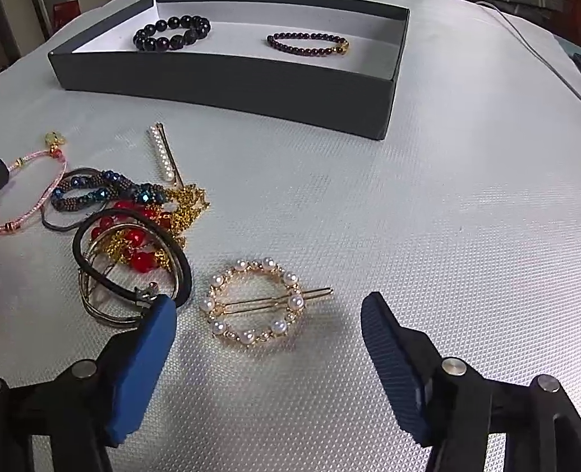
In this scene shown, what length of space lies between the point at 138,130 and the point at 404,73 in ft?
0.70

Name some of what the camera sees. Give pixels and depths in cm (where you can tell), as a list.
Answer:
- white cable (561,77)
- round pearl hair clip (253,303): 13.8 cm

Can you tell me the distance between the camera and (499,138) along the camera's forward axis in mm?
206

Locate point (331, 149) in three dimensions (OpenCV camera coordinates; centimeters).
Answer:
(2.4, -4.9, 19.4)

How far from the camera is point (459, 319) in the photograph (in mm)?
132

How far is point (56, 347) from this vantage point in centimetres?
12.0

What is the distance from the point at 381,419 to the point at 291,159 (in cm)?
13.9

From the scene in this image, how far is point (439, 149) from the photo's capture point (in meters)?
0.20

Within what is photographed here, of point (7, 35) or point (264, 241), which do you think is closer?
point (264, 241)

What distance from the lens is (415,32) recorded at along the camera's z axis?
1.058 feet

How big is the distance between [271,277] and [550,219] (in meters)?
0.17

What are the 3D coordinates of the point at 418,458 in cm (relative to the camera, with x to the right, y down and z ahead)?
(4.7, 8.0, 9.9)

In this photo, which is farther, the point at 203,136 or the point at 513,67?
the point at 513,67

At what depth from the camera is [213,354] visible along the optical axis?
0.12m

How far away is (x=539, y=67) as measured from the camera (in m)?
0.30

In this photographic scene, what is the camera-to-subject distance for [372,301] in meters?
0.11

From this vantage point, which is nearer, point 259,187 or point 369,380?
point 369,380

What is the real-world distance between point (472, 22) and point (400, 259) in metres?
0.44
